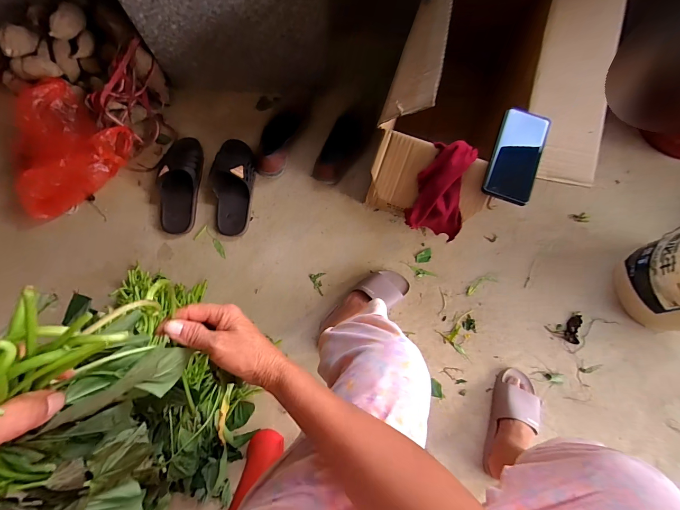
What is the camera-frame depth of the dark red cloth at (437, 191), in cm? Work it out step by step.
Edge pixels: (464, 141), (431, 231)
True span across the view ≈ 16.8 cm
Span in the image = √((464 − 431)² + (231 − 141)²) = 96 px
Focal length ≈ 320 px
Distance from the camera = focal length × true span ÷ span in the image = 320 × 16.8 ÷ 96 = 56.0 cm
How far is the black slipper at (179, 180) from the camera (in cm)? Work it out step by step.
Edge pixels: (184, 137), (171, 234)
True span across the view ≈ 25.5 cm
Span in the image = √((184 − 171)² + (234 − 137)²) = 98 px
Distance from the camera = focal length × true span ÷ span in the image = 320 × 25.5 ÷ 98 = 83.3 cm
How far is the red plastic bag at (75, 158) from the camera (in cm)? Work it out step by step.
Edge pixels: (54, 78), (54, 218)
True span across the view ≈ 35.7 cm
Span in the image = 218 − 78 = 140 px
Distance from the camera = focal length × true span ÷ span in the image = 320 × 35.7 ÷ 140 = 81.6 cm
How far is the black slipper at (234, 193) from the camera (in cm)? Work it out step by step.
Edge pixels: (237, 139), (224, 235)
True span across the view ≈ 25.0 cm
Span in the image = √((237 − 224)² + (235 − 139)²) = 97 px
Distance from the camera = focal length × true span ÷ span in the image = 320 × 25.0 ÷ 97 = 82.5 cm
